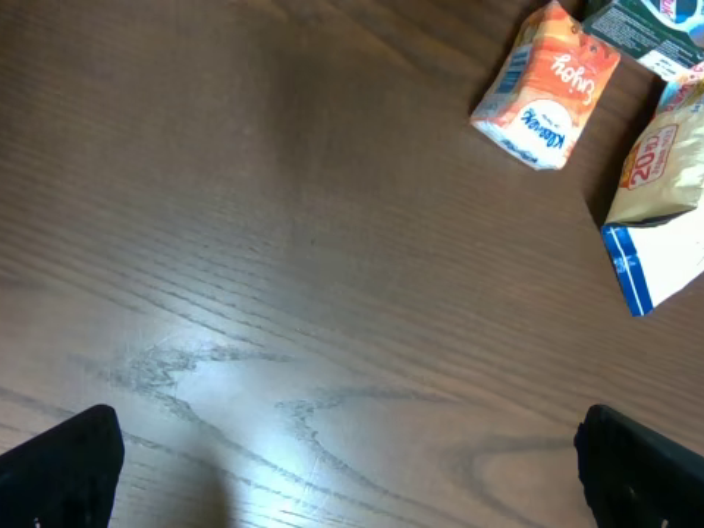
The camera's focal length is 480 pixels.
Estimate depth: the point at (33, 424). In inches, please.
10.4in
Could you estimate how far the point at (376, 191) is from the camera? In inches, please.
10.9in
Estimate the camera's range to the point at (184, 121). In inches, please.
10.0in
